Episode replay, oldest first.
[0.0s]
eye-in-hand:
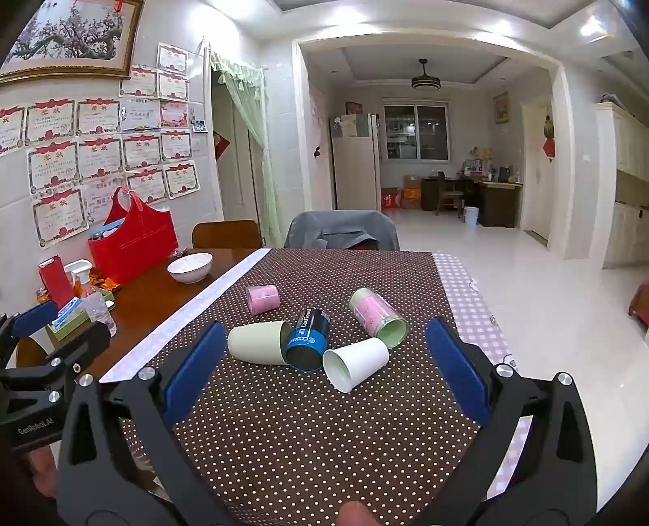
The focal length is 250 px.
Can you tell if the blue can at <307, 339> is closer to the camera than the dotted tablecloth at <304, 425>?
No.
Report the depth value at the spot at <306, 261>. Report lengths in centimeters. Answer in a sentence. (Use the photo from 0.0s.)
The distance between the lens and the spot at <306, 261> is 83.3 cm.
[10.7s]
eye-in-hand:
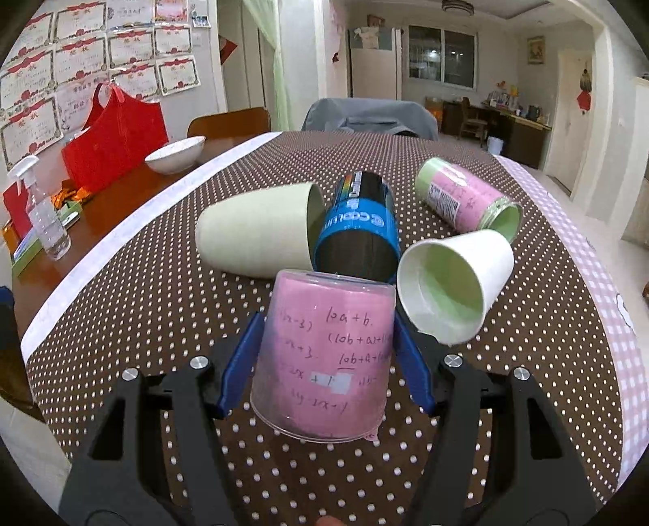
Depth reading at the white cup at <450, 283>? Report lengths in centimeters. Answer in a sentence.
The depth at the white cup at <450, 283> is 17.6 cm.
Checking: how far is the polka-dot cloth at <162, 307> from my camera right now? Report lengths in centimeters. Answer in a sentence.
The distance from the camera to the polka-dot cloth at <162, 307> is 19.1 cm.
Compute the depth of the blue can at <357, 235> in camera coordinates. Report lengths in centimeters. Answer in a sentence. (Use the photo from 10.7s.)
Relative to the camera, the blue can at <357, 235> sits at a depth of 17.0 cm.
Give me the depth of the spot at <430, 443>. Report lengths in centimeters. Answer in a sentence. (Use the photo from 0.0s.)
From where the picture was taken, the spot at <430, 443> is about 23.0 cm away.
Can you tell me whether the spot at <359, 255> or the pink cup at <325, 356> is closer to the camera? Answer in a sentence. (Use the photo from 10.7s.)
Checking the spot at <359, 255> against the pink cup at <325, 356>, the one with less depth is the pink cup at <325, 356>.
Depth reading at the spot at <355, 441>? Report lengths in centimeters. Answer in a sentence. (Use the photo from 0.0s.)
The camera sees the spot at <355, 441> at a depth of 25.6 cm.
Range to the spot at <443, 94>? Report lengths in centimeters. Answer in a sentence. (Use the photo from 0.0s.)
The camera is separated from the spot at <443, 94> by 405.4 cm.
